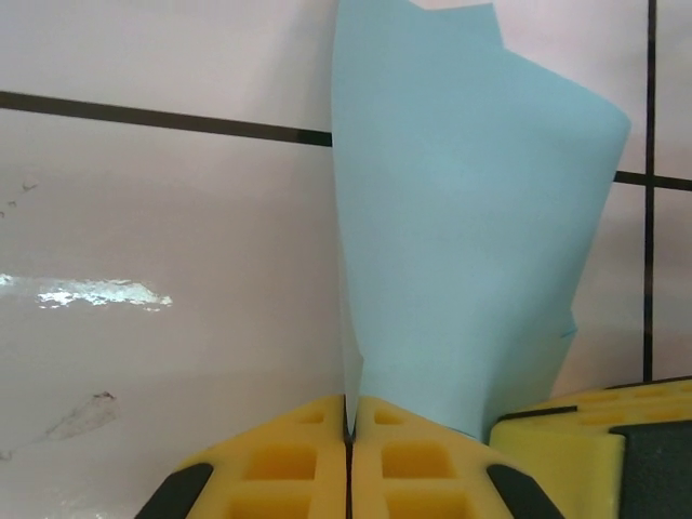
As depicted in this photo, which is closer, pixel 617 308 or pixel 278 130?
pixel 278 130

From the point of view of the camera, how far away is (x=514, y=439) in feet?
0.364

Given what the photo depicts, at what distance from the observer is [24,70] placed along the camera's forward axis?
0.095m

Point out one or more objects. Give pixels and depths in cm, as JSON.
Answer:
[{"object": "paper plane", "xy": [464, 239], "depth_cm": 12.2}]

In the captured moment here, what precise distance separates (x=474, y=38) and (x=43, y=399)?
14.6 centimetres

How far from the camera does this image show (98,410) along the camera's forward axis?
0.097 metres

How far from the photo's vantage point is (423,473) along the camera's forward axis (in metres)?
0.073

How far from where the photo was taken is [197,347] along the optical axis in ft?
0.339

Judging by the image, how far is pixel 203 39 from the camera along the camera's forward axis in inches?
4.15

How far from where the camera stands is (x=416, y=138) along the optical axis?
11.9 centimetres

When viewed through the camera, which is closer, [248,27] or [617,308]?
[248,27]

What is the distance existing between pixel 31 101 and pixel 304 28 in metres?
0.067

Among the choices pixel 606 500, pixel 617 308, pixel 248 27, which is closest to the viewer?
pixel 606 500

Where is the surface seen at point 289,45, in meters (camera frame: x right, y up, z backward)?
(-0.014, 0.057, -0.111)

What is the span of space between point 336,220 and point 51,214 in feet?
0.219

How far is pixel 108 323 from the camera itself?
3.87 inches

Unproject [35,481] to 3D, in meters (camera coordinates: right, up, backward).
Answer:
(-0.068, -0.049, -0.094)

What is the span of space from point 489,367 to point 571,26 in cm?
11.1
